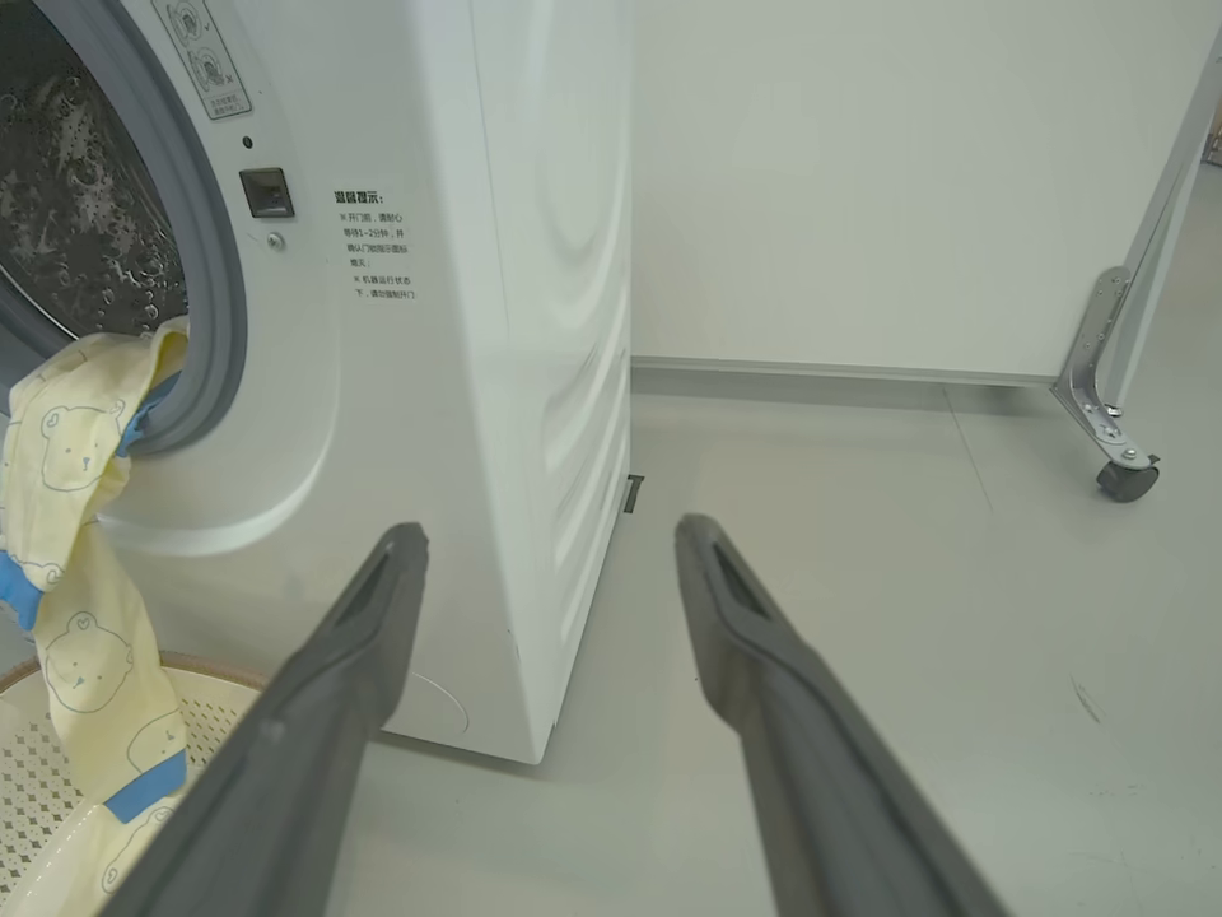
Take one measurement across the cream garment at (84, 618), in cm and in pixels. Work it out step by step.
Physical size ≈ 33.1 cm
Opposite edges: (84, 795), (85, 338)
Size in pixels = √((85 - 84)² + (795 - 338)²) = 457 px
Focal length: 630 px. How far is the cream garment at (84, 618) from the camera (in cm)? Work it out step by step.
Depth = focal length × physical size / size in pixels = 630 × 33.1 / 457 = 45.6 cm
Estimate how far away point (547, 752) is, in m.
0.541
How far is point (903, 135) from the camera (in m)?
0.689
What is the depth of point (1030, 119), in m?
0.664
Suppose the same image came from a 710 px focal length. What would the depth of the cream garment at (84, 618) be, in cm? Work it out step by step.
Depth = focal length × physical size / size in pixels = 710 × 33.1 / 457 = 51.4 cm
